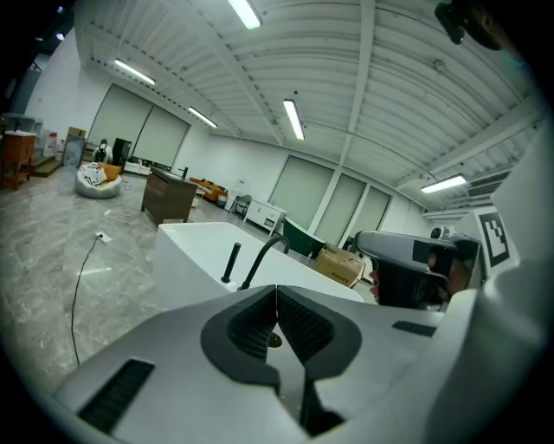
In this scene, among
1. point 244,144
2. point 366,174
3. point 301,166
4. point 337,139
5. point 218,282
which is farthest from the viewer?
point 244,144

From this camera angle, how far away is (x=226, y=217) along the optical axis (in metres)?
3.68

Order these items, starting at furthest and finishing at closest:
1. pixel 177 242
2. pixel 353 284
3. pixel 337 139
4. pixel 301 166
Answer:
1. pixel 301 166
2. pixel 337 139
3. pixel 353 284
4. pixel 177 242

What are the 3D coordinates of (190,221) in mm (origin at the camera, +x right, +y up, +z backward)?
(-1725, 8, -2327)

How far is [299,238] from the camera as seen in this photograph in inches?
132.17

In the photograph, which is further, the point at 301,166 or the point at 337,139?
the point at 301,166

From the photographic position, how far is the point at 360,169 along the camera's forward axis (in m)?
3.27

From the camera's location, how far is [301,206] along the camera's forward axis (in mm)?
4118

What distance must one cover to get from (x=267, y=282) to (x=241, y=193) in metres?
3.97

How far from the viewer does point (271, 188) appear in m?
4.37

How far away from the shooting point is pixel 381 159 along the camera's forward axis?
8.193 ft

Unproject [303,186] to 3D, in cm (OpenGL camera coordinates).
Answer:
(85.7, 113.3, -409.1)

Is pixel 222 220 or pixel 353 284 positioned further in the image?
pixel 222 220

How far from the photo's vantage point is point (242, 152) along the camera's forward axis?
4.70 meters

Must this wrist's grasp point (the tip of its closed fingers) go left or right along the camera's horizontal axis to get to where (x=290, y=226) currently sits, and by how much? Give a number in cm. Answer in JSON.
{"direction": "right", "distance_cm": 35.1}

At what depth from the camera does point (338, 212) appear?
3772mm

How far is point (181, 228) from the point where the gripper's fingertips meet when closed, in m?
0.98

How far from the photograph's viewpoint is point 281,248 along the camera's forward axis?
322.8 cm

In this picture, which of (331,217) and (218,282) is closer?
(218,282)

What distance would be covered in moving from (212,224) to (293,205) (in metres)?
3.32

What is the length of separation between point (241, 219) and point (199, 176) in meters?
3.44

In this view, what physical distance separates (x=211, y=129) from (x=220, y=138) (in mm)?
694

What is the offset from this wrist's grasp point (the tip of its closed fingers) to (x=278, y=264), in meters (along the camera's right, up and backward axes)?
(0.005, -0.330, -1.023)

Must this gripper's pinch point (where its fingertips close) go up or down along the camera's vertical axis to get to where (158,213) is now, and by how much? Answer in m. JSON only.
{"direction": "up", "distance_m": 0.163}

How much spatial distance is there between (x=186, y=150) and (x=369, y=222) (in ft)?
24.16

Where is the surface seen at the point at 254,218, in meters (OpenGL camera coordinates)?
(-0.661, 0.091, -3.913)

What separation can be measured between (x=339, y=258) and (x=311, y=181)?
102.51 inches
